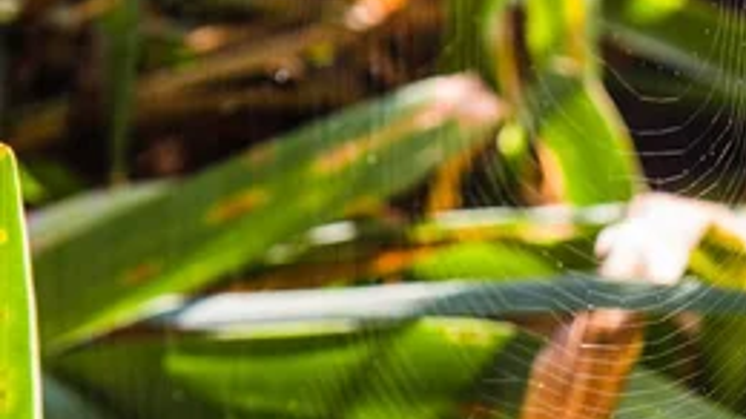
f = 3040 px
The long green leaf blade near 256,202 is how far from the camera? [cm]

about 59.1 centimeters

